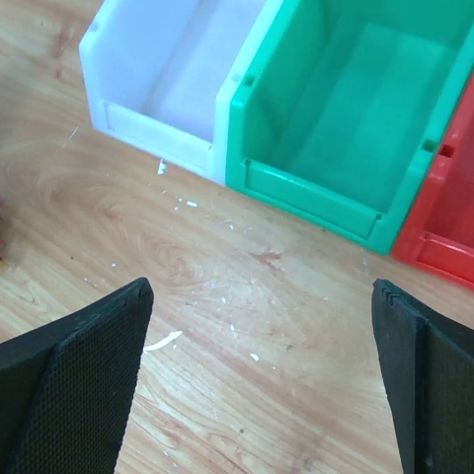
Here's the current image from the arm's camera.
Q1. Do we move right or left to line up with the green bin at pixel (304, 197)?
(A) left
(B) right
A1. (B) right

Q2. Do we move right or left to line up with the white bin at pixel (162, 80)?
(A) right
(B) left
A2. (B) left

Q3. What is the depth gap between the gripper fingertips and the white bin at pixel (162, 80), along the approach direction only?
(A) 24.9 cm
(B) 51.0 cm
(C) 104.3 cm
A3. (A) 24.9 cm

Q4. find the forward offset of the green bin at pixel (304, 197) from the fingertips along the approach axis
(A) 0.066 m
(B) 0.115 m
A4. (B) 0.115 m

